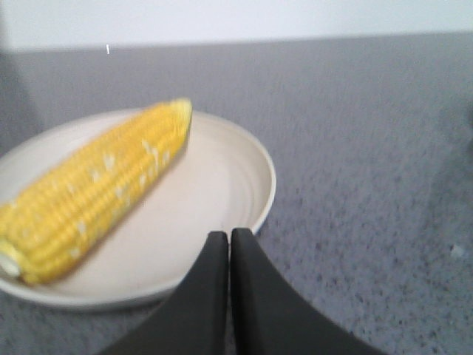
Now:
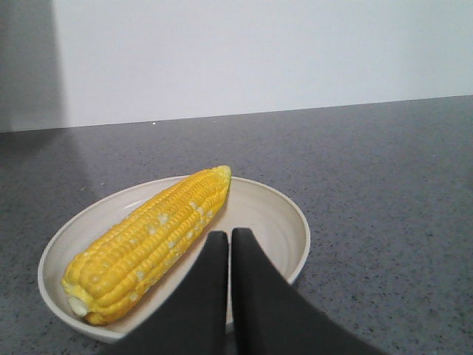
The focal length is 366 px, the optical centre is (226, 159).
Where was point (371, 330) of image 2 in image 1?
[335, 281]
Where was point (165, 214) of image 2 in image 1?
[112, 156]
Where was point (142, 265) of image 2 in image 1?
[84, 216]
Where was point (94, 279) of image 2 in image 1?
[24, 233]
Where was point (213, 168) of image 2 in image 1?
[172, 102]
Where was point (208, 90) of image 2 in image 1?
[169, 12]
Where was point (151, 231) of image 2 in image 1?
[95, 177]
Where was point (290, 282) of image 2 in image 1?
[254, 232]
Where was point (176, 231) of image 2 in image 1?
[125, 177]
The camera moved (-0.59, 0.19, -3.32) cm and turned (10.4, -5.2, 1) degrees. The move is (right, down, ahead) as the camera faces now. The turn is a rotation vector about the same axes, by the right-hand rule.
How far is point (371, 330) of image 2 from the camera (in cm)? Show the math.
Match in image 1: (335, 281)
Lens distortion: small
With the camera's turn undone = (335, 281) rotated by (-10.4, 5.2, -1) degrees = (386, 364)
Shift in y = 364 − 330 = 34 px
Pixels from centre = 364 − 159 = 205 px
Depth = (focal length × move down − pixels from centre × move ahead) ÷ shift = (366 × 0.19 − 205 × (-3.32)) ÷ 34 = (69.54 − (-680.6)) ÷ 34 = 750.14 ÷ 34 = 22.1 cm
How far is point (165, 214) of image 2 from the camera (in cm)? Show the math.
Match in image 1: (112, 156)
Lens distortion: small
With the camera's turn undone = (112, 156) rotated by (-10.4, 5.2, -1) degrees = (147, 224)
Shift in x = 147 − 165 = -18 px
Pixels from centre = 147 − 226 = -79 px
Depth = (focal length × move right − pixels from centre × move ahead) ÷ shift = (366 × (-0.59) − (-79) × (-3.32)) ÷ (-18) = (-215.94 − 262.28) ÷ (-18) = -478.22 ÷ (-18) = 26.6 cm
